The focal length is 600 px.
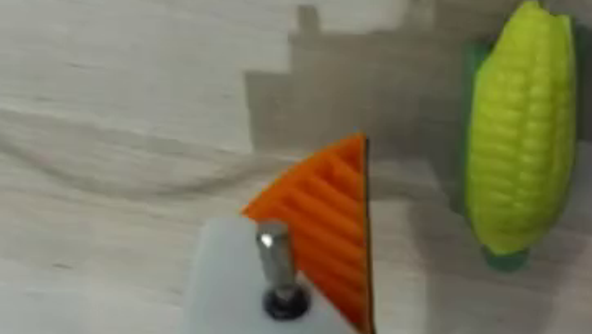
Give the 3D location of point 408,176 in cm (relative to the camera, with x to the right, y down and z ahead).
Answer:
(4.0, 0.3, 21.0)

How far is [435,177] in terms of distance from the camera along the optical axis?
0.685 ft

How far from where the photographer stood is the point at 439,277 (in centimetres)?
22.8

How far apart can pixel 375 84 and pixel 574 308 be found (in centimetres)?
12.4

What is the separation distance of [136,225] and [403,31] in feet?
0.404

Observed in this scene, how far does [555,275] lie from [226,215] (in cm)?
12.9

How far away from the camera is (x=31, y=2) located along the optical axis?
0.658 ft

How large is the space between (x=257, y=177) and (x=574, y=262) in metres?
0.125

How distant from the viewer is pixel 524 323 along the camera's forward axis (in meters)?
0.234

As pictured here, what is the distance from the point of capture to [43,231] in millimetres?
240

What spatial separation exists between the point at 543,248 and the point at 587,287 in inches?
1.05

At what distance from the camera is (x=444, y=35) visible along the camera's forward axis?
0.187m

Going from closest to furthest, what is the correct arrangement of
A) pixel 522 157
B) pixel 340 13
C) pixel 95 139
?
pixel 522 157, pixel 340 13, pixel 95 139

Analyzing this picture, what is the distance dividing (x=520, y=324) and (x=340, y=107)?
0.389ft

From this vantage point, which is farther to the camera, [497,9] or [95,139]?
[95,139]

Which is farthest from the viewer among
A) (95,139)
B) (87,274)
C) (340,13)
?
(87,274)

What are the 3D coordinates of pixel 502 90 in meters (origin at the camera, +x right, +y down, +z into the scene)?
(0.058, -0.021, 0.163)

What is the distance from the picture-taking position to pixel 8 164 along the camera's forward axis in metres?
0.229

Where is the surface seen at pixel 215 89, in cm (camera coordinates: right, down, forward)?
(-2.7, -2.6, 20.5)

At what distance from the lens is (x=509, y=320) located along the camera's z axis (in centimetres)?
23.4

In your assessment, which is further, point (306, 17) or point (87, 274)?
point (87, 274)

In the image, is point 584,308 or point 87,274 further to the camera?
point 87,274

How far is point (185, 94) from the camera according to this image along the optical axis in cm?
20.8
